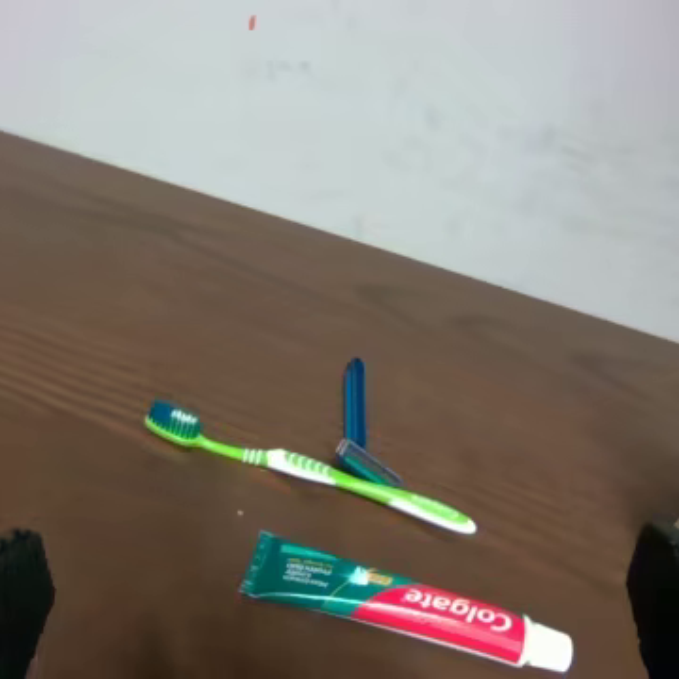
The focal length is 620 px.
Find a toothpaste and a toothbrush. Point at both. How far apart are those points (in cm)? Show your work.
Toothpaste: pixel (297, 576), depth ≈ 26.8 cm
Toothbrush: pixel (172, 423), depth ≈ 32.8 cm
Offset across the image ≈ 9.1 cm
Depth offset = 32.8 - 26.8 = 6.0 cm
Distance = sqrt(offset across the image^2 + depth offset^2) = sqrt(9.1^2 + 6.0^2) = 10.9 cm
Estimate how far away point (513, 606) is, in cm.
29.6
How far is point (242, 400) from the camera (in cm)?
37.4
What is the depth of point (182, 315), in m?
0.43
